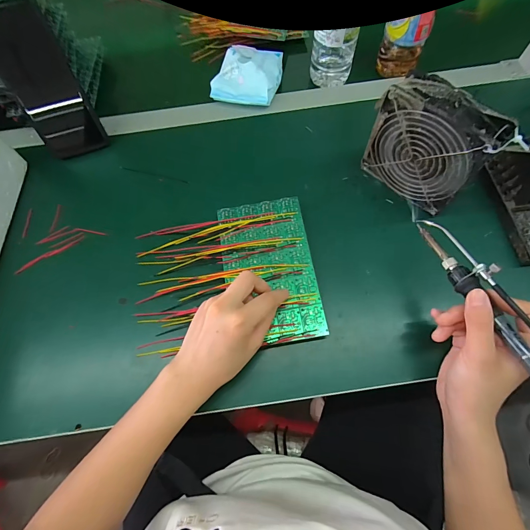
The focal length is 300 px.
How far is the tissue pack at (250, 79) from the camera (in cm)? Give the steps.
Endpoints: (211, 80), (281, 80)
True span ≈ 10.8 cm
Span in the image = 281 - 211 = 70 px
Distance = focal length * true span / span in the image = 300 * 10.8 / 70 = 46.3 cm
